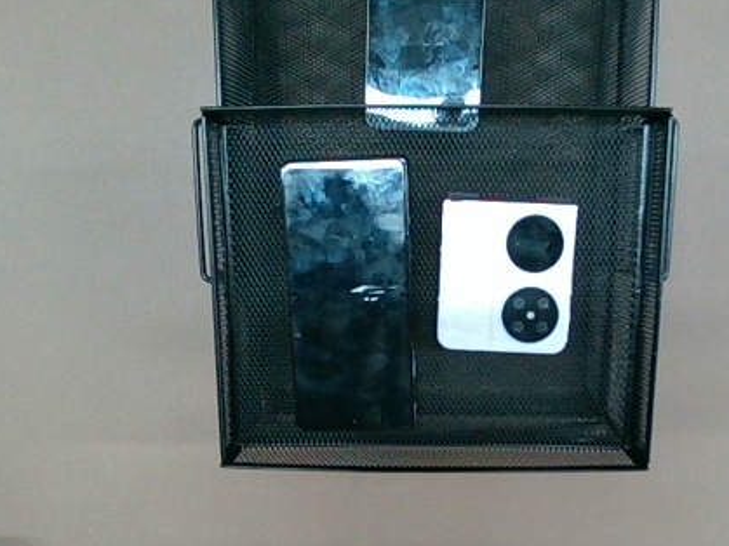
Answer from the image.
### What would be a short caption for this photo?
Phones in black mesh baskets

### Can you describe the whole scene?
A black wire mesh basket with side handles sits on a plain beige-grey surface, seen from above. Inside it are a long dark phone with a smudged, shiny surface and a squarish pale phone with two round black circles on its back. Another shiny dark phone lies at the top, partly cut off by the edge of the photo.

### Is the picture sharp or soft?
It is a bit soft and grainy, with fine details slightly blurred.

### What's the range from the camera to the lilac-white phone @ (507, 273)? Use inches.
14.7 in

